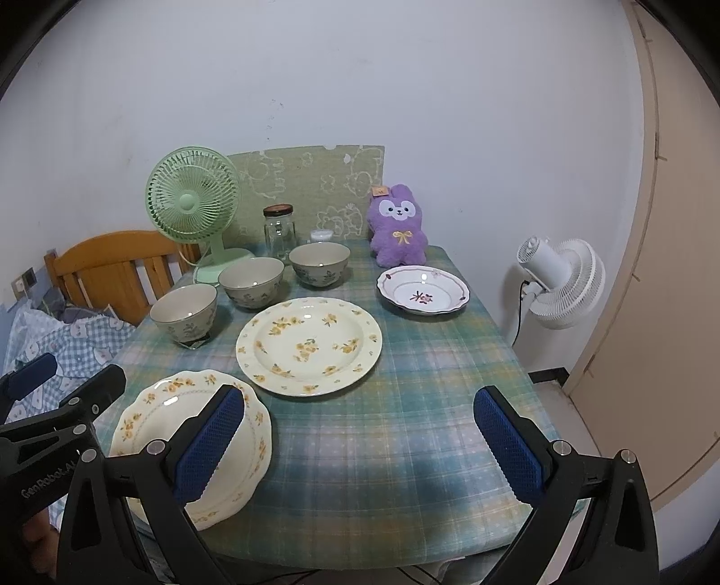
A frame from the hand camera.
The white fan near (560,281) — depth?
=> 621 millimeters
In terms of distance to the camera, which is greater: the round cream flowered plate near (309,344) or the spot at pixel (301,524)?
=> the round cream flowered plate near (309,344)
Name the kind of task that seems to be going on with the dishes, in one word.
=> Arranging
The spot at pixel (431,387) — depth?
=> 350 millimeters
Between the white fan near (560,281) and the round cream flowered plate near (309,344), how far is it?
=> 683 millimeters
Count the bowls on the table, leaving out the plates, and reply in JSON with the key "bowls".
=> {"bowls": 3}
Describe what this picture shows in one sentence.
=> A pair of black gripper jaws with blue pads is held in front of a table with a plaid cloth, on which there are flowered plates, bowls, a glass jar, a green fan and a purple plush toy, with a white fan by the wall to the right.
